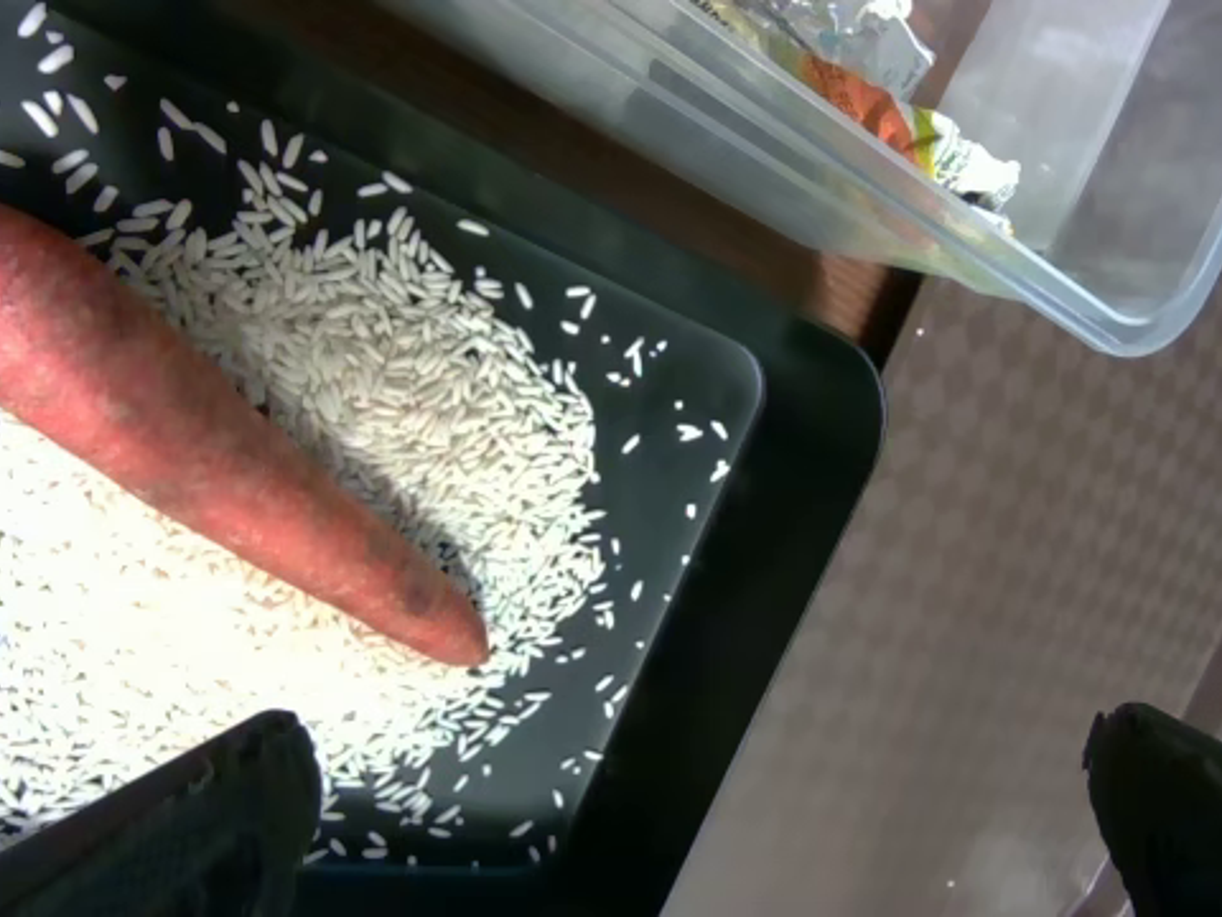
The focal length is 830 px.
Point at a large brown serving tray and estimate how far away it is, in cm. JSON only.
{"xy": [1073, 561], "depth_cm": 32.2}
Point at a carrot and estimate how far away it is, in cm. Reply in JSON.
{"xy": [184, 434], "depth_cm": 14.3}
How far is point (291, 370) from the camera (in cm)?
17.1
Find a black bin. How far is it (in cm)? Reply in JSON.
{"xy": [793, 485], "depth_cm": 22.2}
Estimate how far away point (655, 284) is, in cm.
19.8
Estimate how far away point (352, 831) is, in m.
0.211
